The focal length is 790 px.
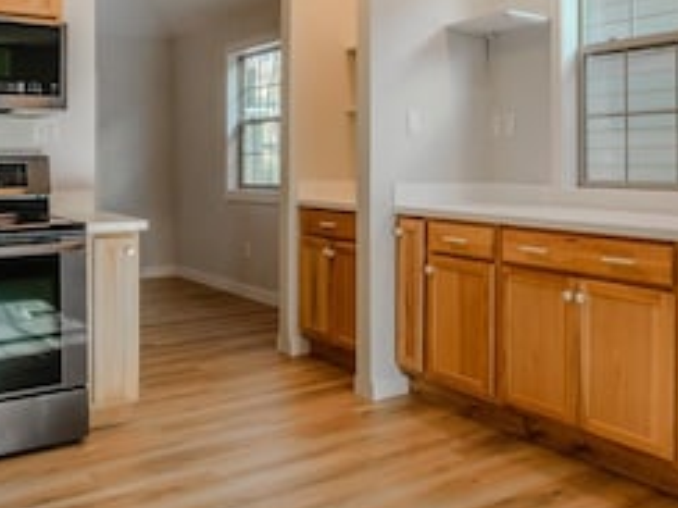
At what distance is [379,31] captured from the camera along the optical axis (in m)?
3.62

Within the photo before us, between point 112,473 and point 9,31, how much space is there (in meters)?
1.85

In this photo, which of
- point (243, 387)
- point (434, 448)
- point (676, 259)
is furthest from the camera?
point (243, 387)

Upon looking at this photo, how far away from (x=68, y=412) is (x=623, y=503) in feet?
6.83

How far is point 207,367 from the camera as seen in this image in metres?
4.35

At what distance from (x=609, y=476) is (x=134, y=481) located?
1709 mm

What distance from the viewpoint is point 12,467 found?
3.05m

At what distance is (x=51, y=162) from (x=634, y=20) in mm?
2736

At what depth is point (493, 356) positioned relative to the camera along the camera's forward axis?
334cm

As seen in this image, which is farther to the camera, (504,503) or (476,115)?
(476,115)

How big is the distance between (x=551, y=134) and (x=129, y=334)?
83.1 inches

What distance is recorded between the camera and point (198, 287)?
271 inches

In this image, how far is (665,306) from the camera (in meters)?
2.66

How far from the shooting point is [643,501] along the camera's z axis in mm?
2782

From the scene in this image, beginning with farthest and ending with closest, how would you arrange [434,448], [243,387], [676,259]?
[243,387], [434,448], [676,259]

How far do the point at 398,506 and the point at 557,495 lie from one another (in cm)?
56

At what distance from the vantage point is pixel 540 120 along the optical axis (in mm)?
3737

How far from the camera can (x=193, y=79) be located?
6986 millimetres

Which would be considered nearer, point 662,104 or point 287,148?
point 662,104

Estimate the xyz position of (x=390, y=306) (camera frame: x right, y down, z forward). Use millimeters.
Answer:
(244, 233, 3821)

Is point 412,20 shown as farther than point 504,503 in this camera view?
Yes

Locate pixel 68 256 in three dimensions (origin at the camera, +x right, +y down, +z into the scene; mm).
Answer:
(-1072, -3, 3148)

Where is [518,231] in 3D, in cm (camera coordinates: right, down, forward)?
(72, -10, 317)
